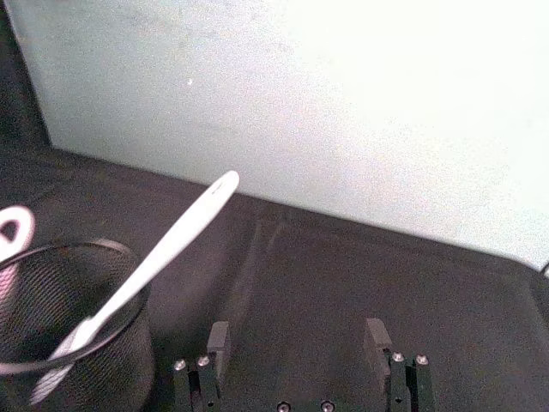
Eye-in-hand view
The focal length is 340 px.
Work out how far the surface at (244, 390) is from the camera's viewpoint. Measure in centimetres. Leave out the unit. 26.9
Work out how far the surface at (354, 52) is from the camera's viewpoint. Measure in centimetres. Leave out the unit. 59.9
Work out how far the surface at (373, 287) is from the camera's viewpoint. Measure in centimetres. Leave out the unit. 35.4
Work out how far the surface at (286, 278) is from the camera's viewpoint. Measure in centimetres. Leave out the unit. 35.1
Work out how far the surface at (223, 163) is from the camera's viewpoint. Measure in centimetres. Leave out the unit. 81.0
